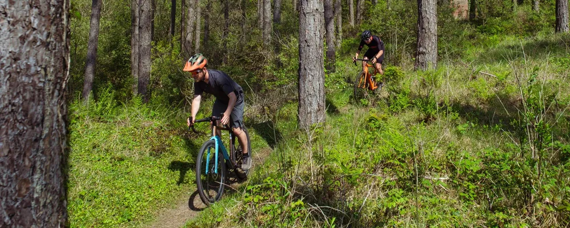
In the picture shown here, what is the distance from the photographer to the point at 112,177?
6.17 meters

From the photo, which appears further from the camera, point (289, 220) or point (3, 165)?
point (289, 220)

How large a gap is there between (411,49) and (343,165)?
414 inches

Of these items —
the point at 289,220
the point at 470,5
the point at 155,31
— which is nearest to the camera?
the point at 289,220

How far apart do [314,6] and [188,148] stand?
374 centimetres

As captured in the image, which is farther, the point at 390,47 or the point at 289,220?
the point at 390,47

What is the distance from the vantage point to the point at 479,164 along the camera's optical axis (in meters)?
5.26

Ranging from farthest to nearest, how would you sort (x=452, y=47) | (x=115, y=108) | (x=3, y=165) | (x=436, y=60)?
1. (x=452, y=47)
2. (x=436, y=60)
3. (x=115, y=108)
4. (x=3, y=165)

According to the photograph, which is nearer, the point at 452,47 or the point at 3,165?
the point at 3,165

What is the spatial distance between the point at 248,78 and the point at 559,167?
33.5 ft

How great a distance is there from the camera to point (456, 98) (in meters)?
8.26

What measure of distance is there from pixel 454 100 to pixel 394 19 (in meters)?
8.91

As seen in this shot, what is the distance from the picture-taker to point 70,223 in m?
4.88

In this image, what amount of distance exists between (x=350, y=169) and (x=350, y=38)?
59.8 feet

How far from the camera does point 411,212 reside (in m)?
4.57

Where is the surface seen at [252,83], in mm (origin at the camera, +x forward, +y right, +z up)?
(14008, -1151, 1090)

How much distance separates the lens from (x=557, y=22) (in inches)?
537

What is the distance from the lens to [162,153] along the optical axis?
738cm

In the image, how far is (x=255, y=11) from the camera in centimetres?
3444

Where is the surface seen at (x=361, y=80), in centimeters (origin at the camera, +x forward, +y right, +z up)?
(991, 192, 84)

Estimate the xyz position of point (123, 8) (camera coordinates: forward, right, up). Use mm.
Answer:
(25625, -10564, 6912)

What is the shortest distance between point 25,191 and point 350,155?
444 cm

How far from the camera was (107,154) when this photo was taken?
677cm
